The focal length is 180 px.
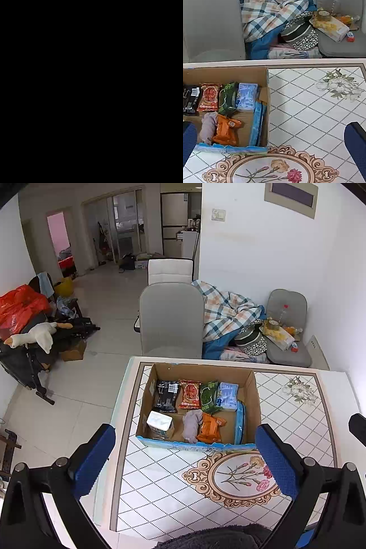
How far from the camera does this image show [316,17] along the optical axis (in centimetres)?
119.4

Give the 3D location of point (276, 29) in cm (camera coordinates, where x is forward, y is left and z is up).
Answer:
(109.4, -1.5, 39.8)

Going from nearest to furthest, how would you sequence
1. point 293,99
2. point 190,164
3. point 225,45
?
point 190,164 → point 293,99 → point 225,45

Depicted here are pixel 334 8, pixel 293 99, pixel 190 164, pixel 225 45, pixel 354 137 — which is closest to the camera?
pixel 354 137

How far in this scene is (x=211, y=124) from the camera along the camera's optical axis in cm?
53.0

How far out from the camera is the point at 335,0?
1153 mm

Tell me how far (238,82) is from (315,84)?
0.284 meters

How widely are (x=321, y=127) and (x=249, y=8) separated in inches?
35.77

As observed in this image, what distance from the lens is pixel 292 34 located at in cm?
116.7

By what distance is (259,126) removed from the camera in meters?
0.536

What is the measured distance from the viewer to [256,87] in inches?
23.55

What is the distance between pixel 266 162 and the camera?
0.515 metres

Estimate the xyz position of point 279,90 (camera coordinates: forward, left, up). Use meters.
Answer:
(0.644, -0.019, 0.004)

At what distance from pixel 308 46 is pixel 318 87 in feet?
2.126

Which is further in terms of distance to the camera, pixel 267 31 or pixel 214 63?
pixel 267 31

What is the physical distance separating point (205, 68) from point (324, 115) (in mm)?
429

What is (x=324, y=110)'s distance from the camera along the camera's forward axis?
60.3 centimetres

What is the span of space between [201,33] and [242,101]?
2.213 feet

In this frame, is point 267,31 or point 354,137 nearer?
point 354,137

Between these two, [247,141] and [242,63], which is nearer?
[247,141]

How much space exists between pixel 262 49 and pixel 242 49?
0.486ft

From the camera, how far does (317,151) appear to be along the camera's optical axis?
1.741 feet

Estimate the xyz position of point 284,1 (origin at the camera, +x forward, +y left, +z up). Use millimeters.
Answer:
(1139, -76, 629)
